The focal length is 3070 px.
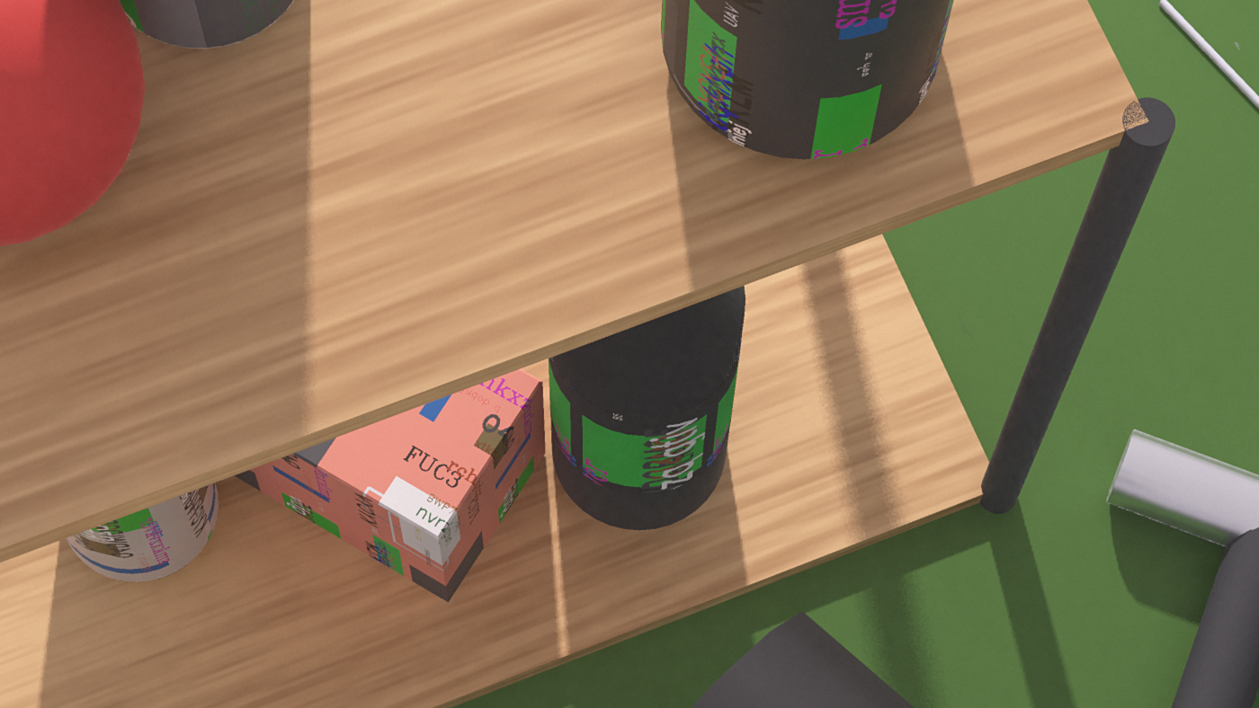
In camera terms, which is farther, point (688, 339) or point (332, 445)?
point (332, 445)

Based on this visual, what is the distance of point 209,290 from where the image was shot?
754mm

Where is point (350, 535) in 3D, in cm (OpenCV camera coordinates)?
(-9.3, 6.1, 102.8)

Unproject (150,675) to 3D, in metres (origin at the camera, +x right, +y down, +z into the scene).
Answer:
(-0.160, 0.107, 1.024)

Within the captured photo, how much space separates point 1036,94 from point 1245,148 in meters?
0.352

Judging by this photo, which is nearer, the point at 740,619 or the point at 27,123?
the point at 27,123

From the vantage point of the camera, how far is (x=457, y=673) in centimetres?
102.5

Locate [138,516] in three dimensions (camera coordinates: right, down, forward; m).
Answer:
(-0.155, 0.051, 0.968)

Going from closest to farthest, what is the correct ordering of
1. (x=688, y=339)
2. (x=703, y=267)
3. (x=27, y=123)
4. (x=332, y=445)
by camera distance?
(x=27, y=123)
(x=703, y=267)
(x=688, y=339)
(x=332, y=445)

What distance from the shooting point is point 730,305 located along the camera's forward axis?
912 mm

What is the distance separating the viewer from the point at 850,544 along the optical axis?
104.3 centimetres

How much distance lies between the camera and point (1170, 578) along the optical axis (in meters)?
1.050

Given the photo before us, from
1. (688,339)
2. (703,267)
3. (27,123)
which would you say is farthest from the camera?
(688,339)

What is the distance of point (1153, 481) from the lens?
1.035m

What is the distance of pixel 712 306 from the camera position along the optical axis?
35.45 inches

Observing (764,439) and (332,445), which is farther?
(764,439)

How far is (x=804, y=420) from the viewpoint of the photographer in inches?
41.66

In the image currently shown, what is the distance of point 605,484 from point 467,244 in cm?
25.7

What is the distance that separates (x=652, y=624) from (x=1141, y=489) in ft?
0.562

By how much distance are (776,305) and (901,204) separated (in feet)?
1.017

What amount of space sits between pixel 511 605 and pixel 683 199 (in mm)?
301

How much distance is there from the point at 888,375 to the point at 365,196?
342 mm

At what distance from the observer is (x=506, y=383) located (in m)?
0.984
